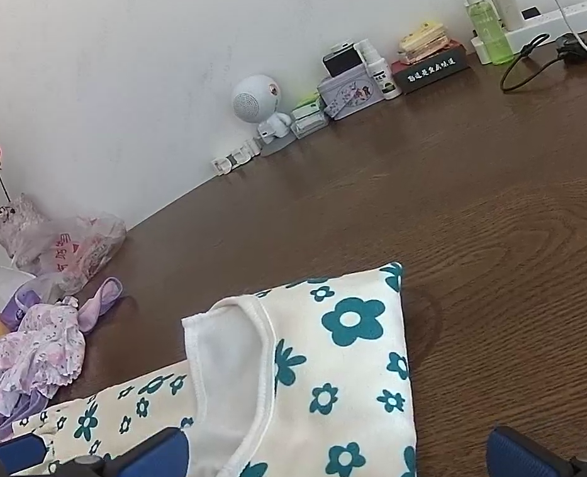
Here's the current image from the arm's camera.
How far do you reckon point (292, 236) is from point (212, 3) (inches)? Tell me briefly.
The estimated distance from point (212, 3) to point (292, 236) is 20.6 inches.
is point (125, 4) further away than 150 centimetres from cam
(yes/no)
no
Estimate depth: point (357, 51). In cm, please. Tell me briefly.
The depth of point (357, 51) is 67.2 centimetres.
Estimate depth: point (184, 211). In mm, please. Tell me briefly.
Point (184, 211) has a depth from the camera of 809 millimetres.
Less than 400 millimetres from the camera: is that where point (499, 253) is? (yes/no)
yes
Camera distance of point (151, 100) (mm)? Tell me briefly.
The distance from the camera to point (151, 100) is 851 millimetres.
